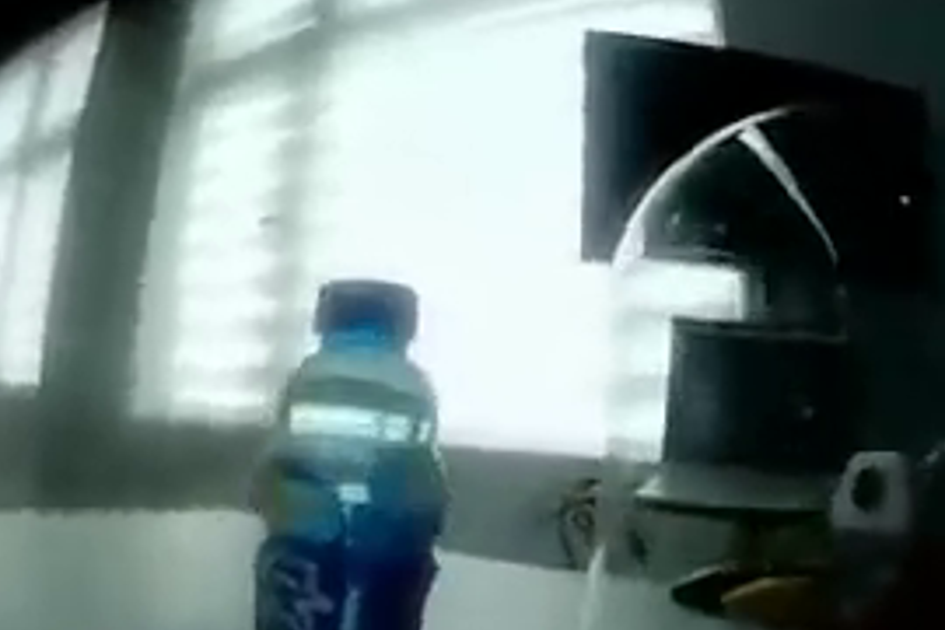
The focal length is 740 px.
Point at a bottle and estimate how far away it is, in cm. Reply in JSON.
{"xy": [351, 467], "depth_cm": 25.5}
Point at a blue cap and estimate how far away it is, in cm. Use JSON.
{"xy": [351, 309], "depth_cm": 27.4}
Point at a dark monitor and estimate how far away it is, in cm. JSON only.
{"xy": [656, 99], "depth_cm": 98.7}
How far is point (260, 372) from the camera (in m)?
1.991
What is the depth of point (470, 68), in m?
1.692
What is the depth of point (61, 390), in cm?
255.8
